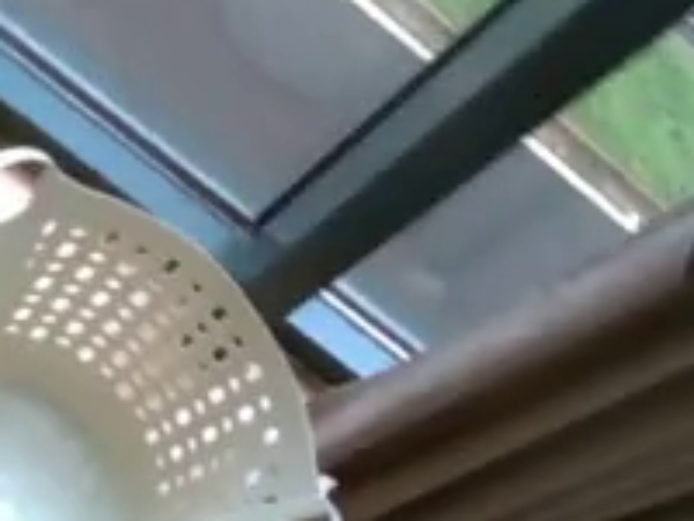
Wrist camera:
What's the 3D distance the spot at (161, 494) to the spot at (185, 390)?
0.4 ft
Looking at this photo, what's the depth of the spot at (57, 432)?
4.1 ft
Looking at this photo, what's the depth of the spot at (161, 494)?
4.0 ft
